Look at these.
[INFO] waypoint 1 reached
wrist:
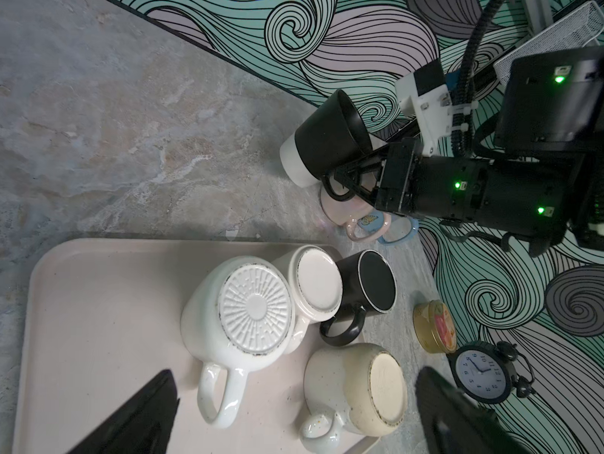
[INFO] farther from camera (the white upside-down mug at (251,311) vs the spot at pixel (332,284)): The spot at pixel (332,284)
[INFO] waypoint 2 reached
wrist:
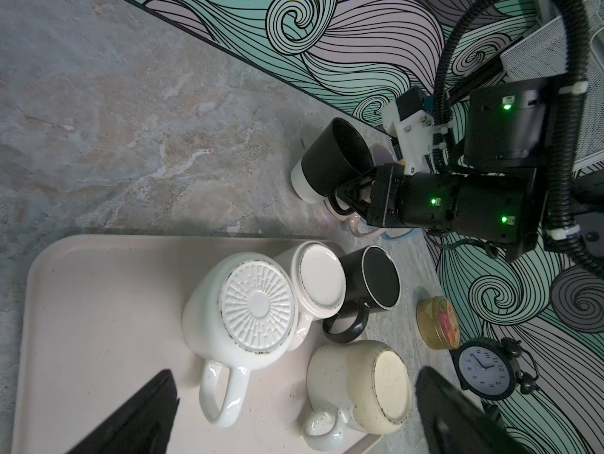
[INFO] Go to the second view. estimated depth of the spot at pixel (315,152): 363 millimeters
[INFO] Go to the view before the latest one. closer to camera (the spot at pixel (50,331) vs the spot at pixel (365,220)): The spot at pixel (50,331)
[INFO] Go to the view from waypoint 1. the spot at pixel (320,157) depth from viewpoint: 342 millimeters
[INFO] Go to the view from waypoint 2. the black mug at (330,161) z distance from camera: 344 millimeters
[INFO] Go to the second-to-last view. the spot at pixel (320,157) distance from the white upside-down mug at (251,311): 209 millimeters
